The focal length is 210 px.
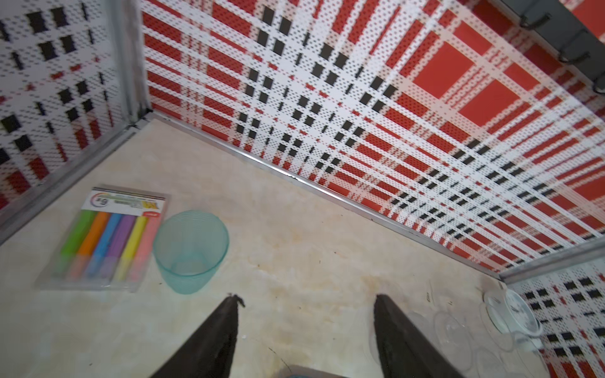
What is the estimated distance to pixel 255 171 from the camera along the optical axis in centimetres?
50.7

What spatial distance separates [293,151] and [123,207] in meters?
0.358

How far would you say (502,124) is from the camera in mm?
425

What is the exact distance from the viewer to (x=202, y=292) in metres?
0.326

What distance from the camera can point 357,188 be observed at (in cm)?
61.7

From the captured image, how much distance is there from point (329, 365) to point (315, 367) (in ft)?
0.088

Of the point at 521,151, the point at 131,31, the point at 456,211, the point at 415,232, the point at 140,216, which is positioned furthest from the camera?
the point at 415,232

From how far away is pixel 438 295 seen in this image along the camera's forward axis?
0.540 m

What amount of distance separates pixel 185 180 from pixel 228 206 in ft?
0.315

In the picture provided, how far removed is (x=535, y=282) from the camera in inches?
26.98

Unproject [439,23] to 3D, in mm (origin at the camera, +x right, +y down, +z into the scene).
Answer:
(208, -237, 329)

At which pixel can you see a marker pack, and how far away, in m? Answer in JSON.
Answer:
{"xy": [108, 239], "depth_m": 0.300}

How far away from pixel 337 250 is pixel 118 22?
0.563 metres

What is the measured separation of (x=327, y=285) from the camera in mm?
423

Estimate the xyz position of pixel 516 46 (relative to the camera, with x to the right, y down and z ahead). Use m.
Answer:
(0.334, -0.209, 0.336)

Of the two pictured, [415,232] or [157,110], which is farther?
[415,232]

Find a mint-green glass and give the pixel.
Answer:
[192,248]

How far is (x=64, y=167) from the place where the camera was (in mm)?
380

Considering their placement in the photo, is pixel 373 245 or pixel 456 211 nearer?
pixel 373 245
